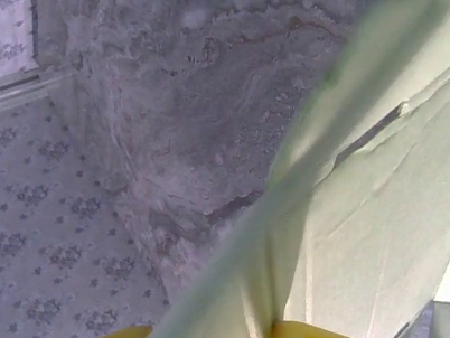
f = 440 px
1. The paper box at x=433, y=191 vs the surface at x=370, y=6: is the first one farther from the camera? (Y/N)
N.
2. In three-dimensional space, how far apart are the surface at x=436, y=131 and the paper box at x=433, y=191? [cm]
2.6 centimetres.
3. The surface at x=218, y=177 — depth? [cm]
38.1 centimetres.
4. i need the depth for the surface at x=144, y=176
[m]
0.521 metres.
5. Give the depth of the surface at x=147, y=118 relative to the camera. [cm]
44.9 centimetres.
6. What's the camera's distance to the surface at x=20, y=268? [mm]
648 millimetres.
